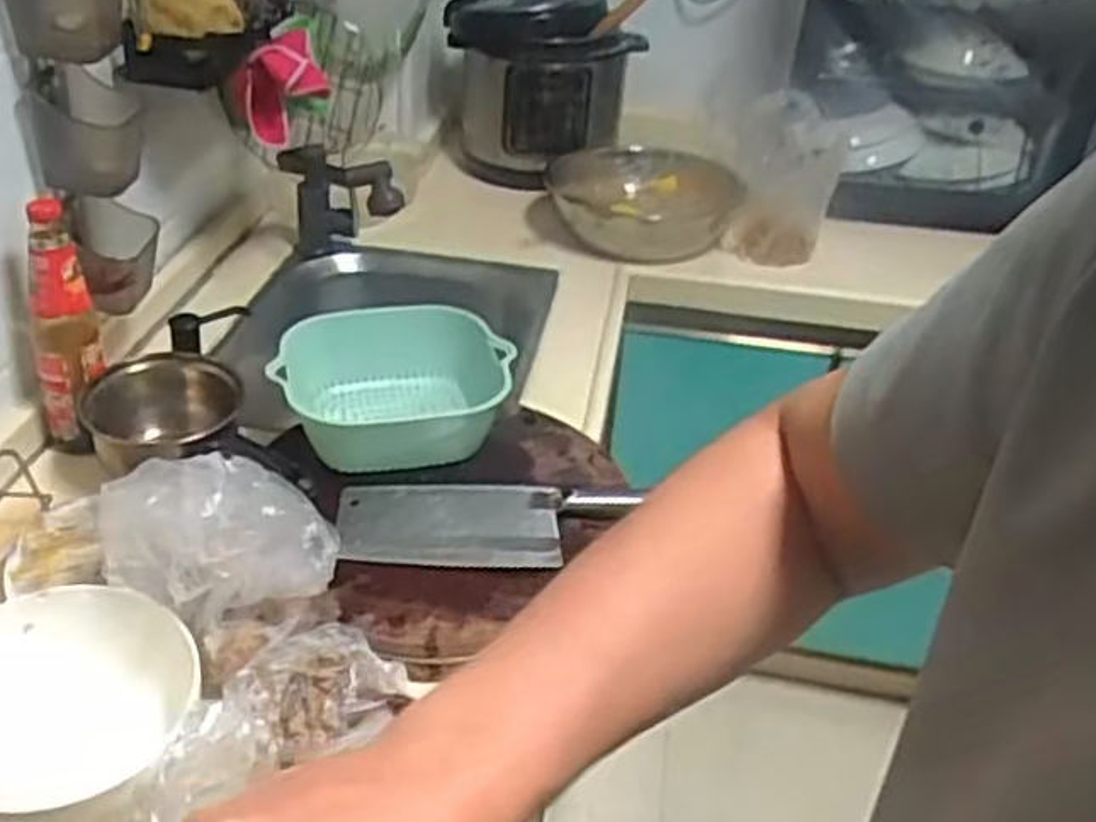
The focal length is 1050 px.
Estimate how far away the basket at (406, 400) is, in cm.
109.5
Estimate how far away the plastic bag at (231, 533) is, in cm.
83.6
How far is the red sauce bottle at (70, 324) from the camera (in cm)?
108.4
